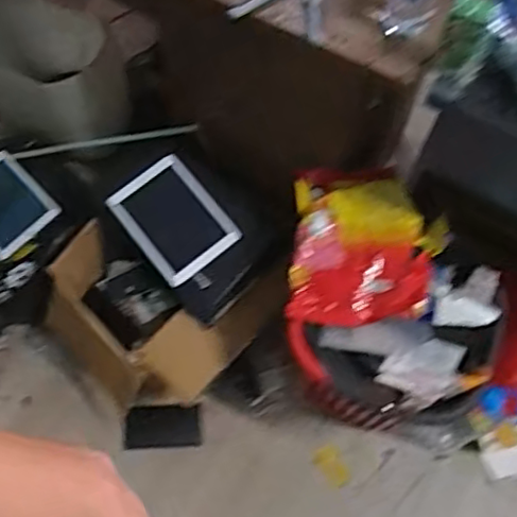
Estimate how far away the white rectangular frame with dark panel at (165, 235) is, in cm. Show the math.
Endpoints: (138, 175), (210, 264)
True size ≈ 23.2 cm
Apparent size = √((210 - 138)² + (264 - 175)²) = 114 px
Focal length ≈ 660 px
Depth = focal length × true size / apparent size = 660 × 23.2 / 114 = 134.3 cm
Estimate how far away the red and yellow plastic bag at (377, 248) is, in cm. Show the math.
Endpoints: (293, 243), (448, 243)
True size ≈ 26.7 cm
Apparent size = 448 - 293 = 155 px
Depth = focal length × true size / apparent size = 660 × 26.7 / 155 = 113.7 cm
